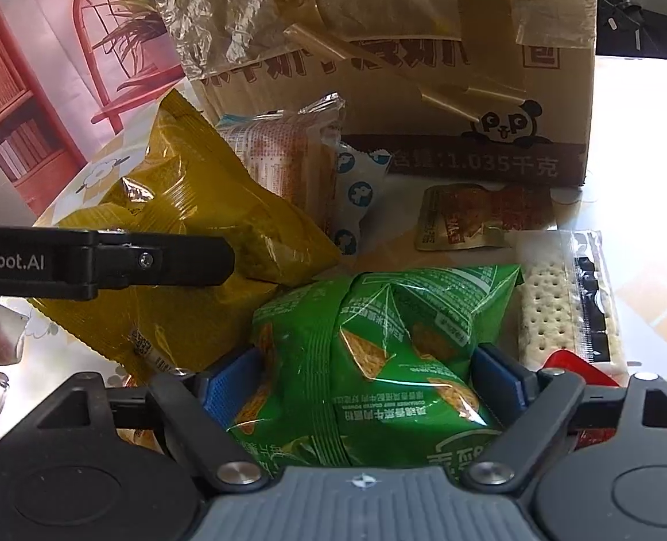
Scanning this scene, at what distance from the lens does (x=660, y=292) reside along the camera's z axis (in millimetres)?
176

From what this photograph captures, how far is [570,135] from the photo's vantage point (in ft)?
0.698

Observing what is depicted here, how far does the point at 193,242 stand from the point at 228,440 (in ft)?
0.320

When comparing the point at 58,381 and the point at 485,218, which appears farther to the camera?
the point at 58,381

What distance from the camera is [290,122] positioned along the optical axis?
233 mm

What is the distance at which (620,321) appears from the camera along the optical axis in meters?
0.176

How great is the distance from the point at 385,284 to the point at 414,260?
11.6 cm

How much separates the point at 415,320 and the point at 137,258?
0.299ft

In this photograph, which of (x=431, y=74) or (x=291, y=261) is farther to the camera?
(x=431, y=74)

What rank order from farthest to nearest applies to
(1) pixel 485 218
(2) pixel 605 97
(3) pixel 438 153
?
(2) pixel 605 97 > (3) pixel 438 153 > (1) pixel 485 218

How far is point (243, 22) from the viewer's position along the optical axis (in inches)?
9.39

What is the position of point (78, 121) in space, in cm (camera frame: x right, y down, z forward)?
(-58.4, -32.4, 80.4)

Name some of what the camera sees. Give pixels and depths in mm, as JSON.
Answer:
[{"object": "brown sauce pouch", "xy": [477, 218], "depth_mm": 245}, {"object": "green chip bag", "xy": [380, 349], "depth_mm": 120}, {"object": "white-blue wrapper", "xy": [360, 195], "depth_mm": 261}, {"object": "cracker pack", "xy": [552, 304], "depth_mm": 177}]

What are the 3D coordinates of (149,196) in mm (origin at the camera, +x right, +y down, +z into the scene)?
(-77, -30, 165)

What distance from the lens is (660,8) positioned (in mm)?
755

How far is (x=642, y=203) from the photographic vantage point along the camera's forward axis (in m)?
0.216

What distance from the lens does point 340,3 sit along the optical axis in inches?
8.10

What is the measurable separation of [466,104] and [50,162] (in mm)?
966
